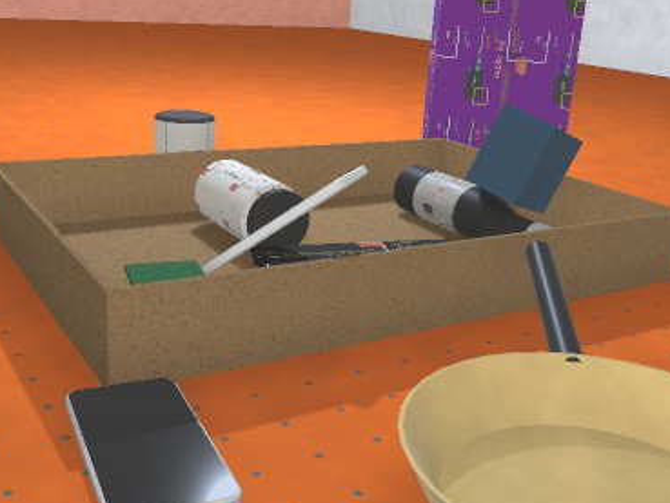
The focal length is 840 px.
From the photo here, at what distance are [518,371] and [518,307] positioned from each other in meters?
0.21

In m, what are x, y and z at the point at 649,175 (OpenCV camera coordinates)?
(0.521, -0.127, 1.397)

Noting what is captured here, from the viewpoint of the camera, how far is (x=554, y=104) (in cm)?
118.8

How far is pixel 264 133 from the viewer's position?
1.54 meters

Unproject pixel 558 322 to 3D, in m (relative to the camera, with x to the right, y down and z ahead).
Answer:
(0.163, 0.051, 0.613)

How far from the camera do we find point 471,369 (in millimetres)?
554

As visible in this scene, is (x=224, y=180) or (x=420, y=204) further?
(x=420, y=204)

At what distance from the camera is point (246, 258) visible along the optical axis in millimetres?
852

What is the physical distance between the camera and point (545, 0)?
114.2 cm

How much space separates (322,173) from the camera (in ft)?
3.56

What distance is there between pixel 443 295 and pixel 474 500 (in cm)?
25.9

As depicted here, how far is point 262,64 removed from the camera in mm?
2680

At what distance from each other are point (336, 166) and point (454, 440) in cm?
61.6

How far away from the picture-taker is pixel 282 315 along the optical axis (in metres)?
0.63

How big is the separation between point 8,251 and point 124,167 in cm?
17.1
